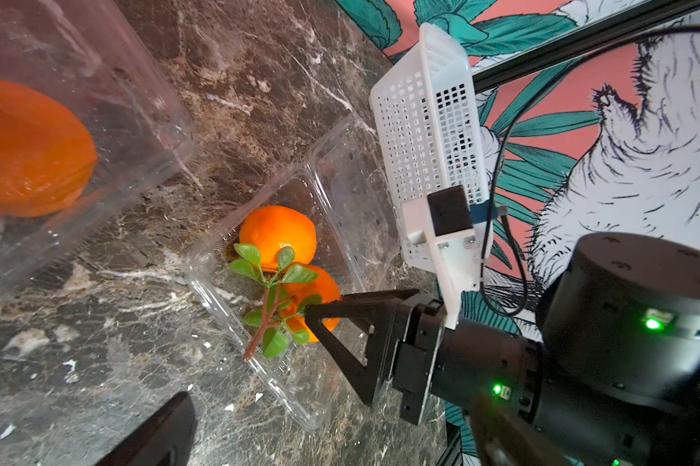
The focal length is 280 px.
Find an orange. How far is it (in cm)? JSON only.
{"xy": [276, 227], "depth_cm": 21.2}
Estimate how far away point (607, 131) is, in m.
0.508
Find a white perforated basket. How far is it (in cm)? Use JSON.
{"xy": [422, 97], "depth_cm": 36.1}
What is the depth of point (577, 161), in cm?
53.2
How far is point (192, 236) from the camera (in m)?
0.220
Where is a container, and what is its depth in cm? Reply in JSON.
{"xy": [333, 188], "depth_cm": 36.0}
